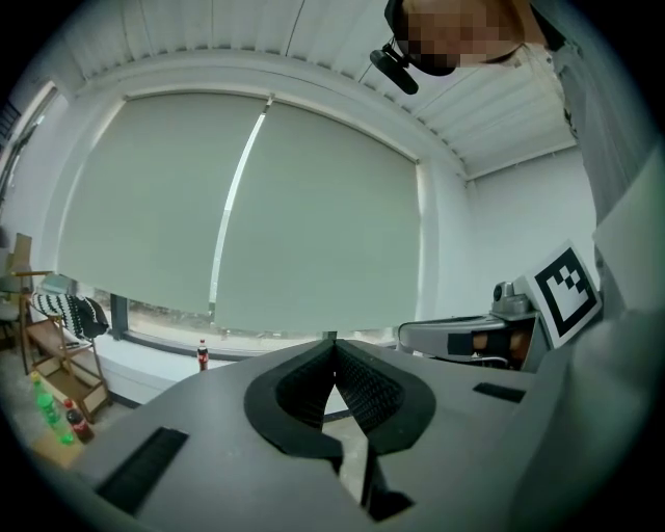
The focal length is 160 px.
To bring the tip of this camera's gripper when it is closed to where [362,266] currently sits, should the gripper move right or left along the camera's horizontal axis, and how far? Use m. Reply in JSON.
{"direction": "right", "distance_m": 0.260}

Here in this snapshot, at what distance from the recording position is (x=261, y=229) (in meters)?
1.06

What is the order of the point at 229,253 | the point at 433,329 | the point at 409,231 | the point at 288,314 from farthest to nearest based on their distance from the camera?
the point at 409,231
the point at 288,314
the point at 229,253
the point at 433,329

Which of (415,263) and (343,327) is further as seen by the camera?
(415,263)

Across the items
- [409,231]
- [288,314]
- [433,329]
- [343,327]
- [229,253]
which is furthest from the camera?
[409,231]

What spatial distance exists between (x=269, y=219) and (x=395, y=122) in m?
1.83

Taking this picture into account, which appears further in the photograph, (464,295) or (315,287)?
(464,295)

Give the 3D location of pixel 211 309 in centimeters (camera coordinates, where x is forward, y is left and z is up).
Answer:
(89.3, 82.7, -32.4)

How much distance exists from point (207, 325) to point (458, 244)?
2.94 metres

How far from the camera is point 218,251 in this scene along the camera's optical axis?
935 millimetres

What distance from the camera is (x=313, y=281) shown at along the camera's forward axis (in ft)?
3.93

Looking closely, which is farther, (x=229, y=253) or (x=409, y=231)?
(x=409, y=231)

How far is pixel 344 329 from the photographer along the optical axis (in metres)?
1.29

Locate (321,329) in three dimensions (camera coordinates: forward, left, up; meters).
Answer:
(1.206, 0.087, -0.551)

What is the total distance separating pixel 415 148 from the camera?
167.3cm

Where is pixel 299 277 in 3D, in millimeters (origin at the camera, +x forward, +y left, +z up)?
(1157, 244, -120)

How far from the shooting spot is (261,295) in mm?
1039

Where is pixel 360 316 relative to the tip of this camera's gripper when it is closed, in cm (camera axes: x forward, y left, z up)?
(124.6, -24.2, -43.9)

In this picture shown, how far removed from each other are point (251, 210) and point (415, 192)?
73.84 inches

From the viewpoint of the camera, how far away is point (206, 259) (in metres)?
0.90

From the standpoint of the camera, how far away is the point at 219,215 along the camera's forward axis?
0.94 meters

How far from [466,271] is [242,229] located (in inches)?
108.69

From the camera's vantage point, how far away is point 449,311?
1641mm

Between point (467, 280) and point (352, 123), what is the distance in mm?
2587

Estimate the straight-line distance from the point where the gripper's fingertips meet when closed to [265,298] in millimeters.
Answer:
1077

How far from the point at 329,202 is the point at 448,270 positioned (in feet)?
5.24

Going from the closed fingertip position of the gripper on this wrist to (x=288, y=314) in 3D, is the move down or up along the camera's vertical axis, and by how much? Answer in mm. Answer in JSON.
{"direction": "down", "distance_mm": 337}
